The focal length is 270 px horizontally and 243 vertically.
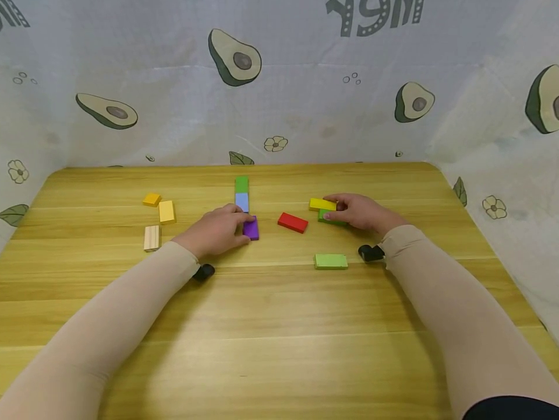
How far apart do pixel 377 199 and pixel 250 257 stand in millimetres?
349

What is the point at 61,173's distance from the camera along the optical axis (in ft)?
2.050

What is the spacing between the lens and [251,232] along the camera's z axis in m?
0.564

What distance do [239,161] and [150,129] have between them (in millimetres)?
220

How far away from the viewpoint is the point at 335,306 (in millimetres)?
493

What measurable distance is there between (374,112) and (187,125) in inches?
15.89

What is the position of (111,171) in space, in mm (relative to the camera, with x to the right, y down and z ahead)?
(-422, -107, 653)

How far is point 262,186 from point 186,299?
324 mm

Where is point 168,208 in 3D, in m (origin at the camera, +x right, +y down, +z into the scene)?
(-0.246, -0.005, 0.586)

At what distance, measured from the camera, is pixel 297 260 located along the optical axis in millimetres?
539

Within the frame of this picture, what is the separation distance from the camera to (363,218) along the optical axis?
52.4 centimetres

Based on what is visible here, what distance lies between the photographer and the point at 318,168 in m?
0.706

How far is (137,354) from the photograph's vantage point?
424mm

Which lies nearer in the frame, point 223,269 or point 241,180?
point 223,269

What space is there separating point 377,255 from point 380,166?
0.962ft

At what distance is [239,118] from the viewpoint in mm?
579

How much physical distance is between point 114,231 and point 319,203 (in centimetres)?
44.7

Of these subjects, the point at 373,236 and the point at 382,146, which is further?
the point at 382,146

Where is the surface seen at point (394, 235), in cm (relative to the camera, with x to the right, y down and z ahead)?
(19.2, 4.7, 46.9)

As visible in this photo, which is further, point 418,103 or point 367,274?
point 418,103

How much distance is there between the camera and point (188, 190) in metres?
0.632
